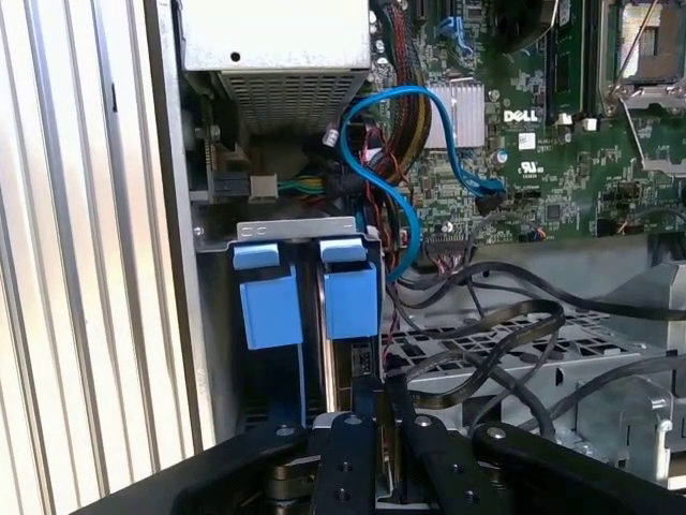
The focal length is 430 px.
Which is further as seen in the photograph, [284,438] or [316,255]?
[316,255]

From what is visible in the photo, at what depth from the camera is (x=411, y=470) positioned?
0.101 m

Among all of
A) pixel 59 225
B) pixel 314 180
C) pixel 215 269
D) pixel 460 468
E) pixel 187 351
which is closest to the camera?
pixel 460 468

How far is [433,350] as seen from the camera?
0.899 ft

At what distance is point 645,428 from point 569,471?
15.2 cm

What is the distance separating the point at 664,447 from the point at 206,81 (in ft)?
0.810

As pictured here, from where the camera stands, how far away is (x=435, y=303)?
325mm

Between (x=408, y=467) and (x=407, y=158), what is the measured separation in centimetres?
17.6

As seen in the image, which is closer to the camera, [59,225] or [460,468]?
[460,468]

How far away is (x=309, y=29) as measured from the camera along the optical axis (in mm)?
141

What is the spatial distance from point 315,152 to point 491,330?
0.175 metres

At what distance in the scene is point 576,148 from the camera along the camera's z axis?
0.316 meters

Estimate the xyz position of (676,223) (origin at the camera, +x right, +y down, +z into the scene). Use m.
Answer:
(0.267, -0.032, 0.335)

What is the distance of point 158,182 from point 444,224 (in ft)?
0.677

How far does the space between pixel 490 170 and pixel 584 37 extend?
10.5 cm

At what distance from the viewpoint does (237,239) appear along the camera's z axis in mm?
157

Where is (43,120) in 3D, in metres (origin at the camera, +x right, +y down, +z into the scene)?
(-0.200, -0.095, 0.281)

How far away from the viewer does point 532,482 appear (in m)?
0.093

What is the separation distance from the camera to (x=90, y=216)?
295mm

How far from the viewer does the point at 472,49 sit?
29.2cm

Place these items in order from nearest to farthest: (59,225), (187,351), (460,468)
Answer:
(460,468)
(187,351)
(59,225)

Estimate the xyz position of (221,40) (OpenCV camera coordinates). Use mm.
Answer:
(-39, -72, 137)

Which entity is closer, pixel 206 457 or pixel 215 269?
pixel 206 457
